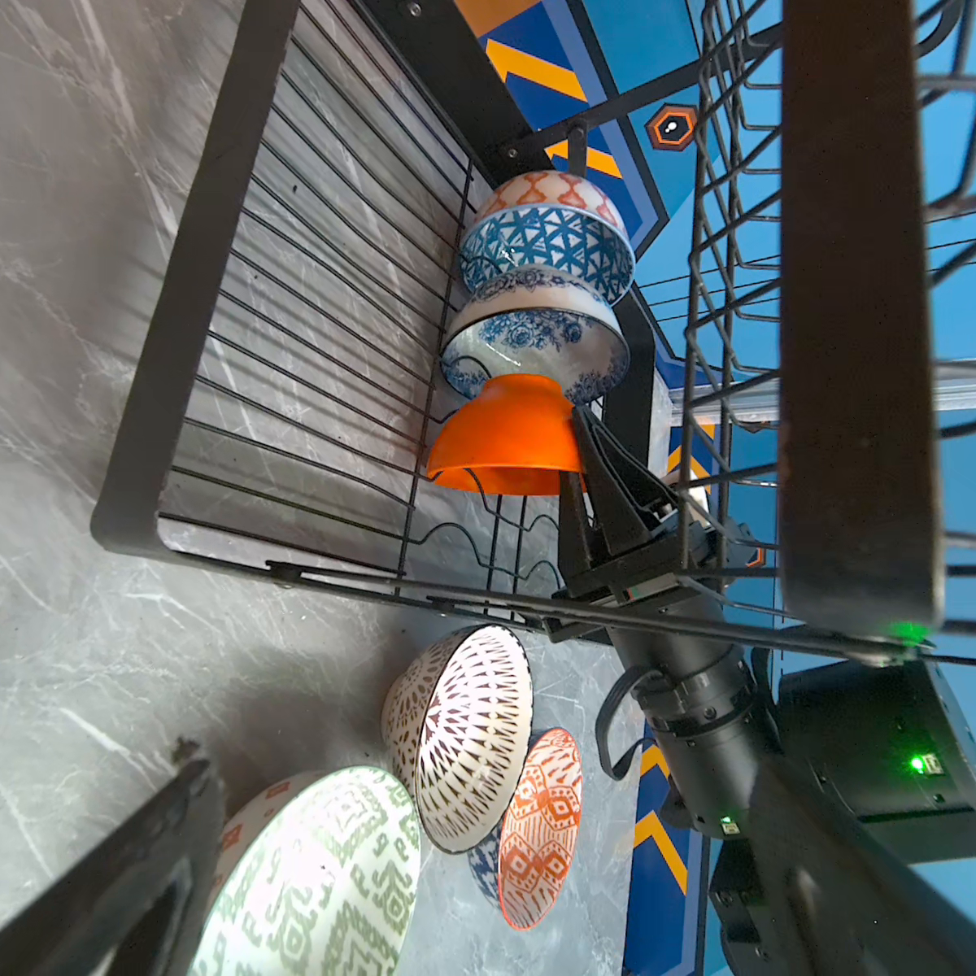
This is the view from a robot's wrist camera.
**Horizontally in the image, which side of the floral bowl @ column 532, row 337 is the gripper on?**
left

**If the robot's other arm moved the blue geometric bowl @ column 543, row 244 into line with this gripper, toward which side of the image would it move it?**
left

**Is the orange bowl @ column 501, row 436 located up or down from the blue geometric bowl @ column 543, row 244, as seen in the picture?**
down

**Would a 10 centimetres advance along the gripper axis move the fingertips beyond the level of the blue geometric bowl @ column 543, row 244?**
nope

